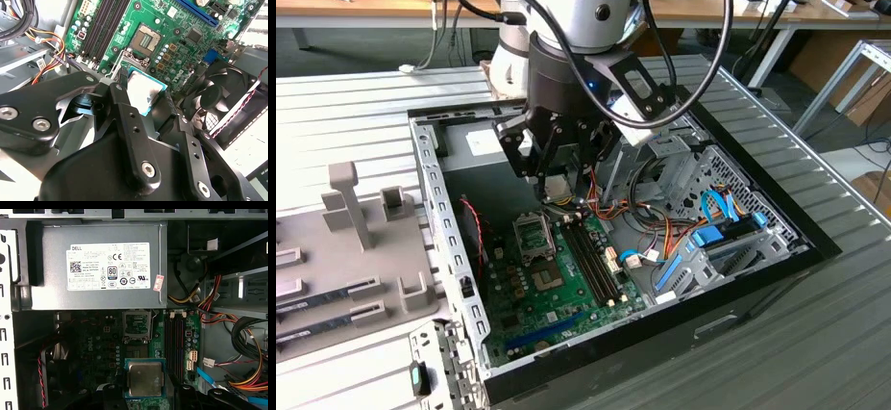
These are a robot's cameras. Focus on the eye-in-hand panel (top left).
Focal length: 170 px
| Euclidean the black fan near [218, 98]–the spot at [65, 37] (centimeters) | 24.9 |
| Euclidean the spot at [78, 137]–the spot at [199, 161] (centimeters) | 25.5 |
| the black fan near [218, 98] distance from viewpoint (centimeters) | 19.9 |
| farther one between the spot at [199, 161] and the spot at [78, 137] | spot at [78, 137] |
